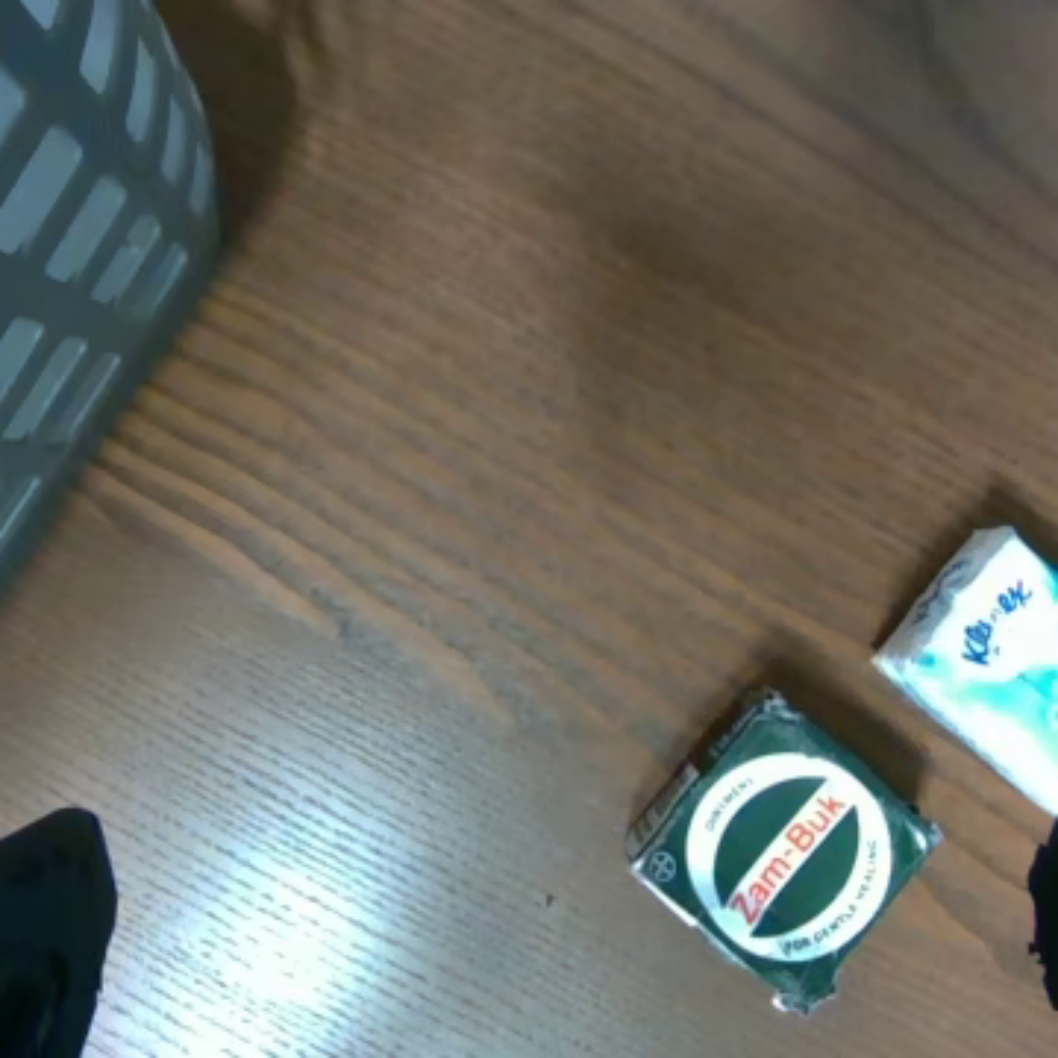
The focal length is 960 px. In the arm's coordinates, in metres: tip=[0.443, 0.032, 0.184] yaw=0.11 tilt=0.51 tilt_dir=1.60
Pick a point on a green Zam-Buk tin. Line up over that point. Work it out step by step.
Green Zam-Buk tin: at (777, 847)
Going straight down, the gripper lands at: (533, 676)
Error right in the image ≈ 0.068 m
Error up in the image ≈ -0.044 m
Image right, in the arm's axes = (cos(yaw), sin(yaw)) = (cos(0.11), sin(0.11)) = (0.994, 0.110)
Image up, in the arm's axes = (-sin(yaw), cos(yaw)) = (-0.110, 0.994)
Move = error right × image right + error up × image up = 0.068 × (0.994, 0.110) + (-0.044) × (-0.110, 0.994) = (0.072, -0.036) m
New position = tip + move = (0.443, 0.032) + (0.072, -0.036) = (0.515, -0.004) m
Distance to move = √(0.072² + (-0.036)²) = 0.080 m
Already lined up (within 0.02 m)? 0.080 ≥ 0.02, so no
